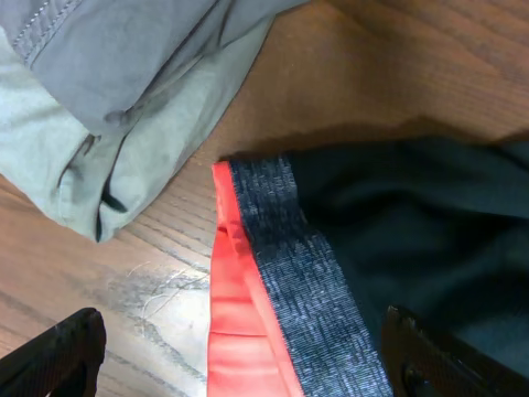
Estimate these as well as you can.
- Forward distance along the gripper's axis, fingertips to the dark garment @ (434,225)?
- Approx. 4.5 inches.
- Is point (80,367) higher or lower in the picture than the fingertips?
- Lower.
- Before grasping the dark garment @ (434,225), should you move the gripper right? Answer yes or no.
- Yes.
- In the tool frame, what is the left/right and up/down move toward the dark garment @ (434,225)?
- 4.5 inches right, 1.4 inches down.
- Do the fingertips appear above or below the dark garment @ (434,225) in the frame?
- Below.
